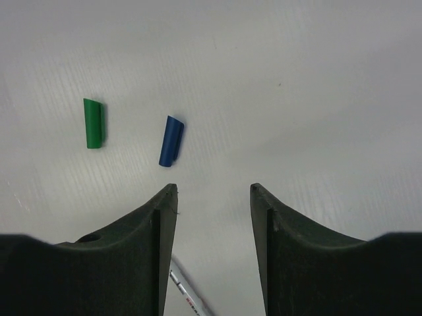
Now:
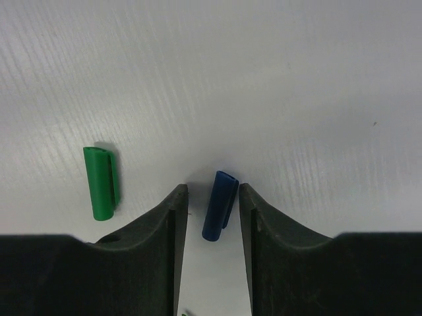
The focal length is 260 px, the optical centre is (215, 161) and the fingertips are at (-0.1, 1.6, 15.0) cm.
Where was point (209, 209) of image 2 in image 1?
[163, 143]
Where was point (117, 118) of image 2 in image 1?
[107, 82]
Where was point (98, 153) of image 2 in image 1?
[92, 103]
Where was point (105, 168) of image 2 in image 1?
[96, 114]
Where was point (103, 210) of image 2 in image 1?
[93, 143]
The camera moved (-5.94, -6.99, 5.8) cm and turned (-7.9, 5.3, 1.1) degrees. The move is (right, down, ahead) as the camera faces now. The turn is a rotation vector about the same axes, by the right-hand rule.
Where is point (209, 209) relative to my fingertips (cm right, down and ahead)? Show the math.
Match in image 1: (163, 143)
Lens distortion: small
Without the rotation = (163, 143) rotated by (7.9, -5.3, -1.1) degrees = (135, 107)
Disparity in y = 107 - 209 = -102 px
Pixels from centre = 107 - 161 = -54 px
Depth = (focal length * move down - pixels from centre * move ahead) / disparity = (260 * (-6.99) - (-54) * 5.8) / (-102) = (-1817.4 - (-313.2)) / (-102) = -1504.2 / (-102) = 14.7 cm
Right of the camera = (x - centre x) * depth / focal length = (209 - 215) * 14.7 / 260 = -0.3 cm
Down from the camera = (y - centre y) * depth / focal length = (209 - 161) * 14.7 / 260 = 2.7 cm
Offset = (right, down, depth) - fingertips = (-0.3, 2.7, 14.7) - (-0.1, 1.6, 15.0) = (-0.2, 1.1, -0.3) cm
Between the fingers? yes
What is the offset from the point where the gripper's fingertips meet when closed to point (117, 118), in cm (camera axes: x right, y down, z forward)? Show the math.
Match in image 1: (107, 82)
Lens distortion: small
Without the rotation = (107, 82) rotated by (7.9, -5.3, -1.1) degrees = (69, 39)
Disparity in y = 39 - 118 = -79 px
Pixels from centre = 39 - 161 = -122 px
Depth = (focal length * move down - pixels from centre * move ahead) / disparity = (260 * (-6.99) - (-122) * 5.8) / (-79) = (-1817.4 - (-707.6)) / (-79) = -1109.8 / (-79) = 14.0 cm
Right of the camera = (x - centre x) * depth / focal length = (117 - 215) * 14.0 / 260 = -5.3 cm
Down from the camera = (y - centre y) * depth / focal length = (118 - 161) * 14.0 / 260 = -2.3 cm
Offset = (right, down, depth) - fingertips = (-5.3, -2.3, 14.0) - (-0.1, 1.6, 15.0) = (-5.2, -3.9, -1.0) cm
Between the fingers? no
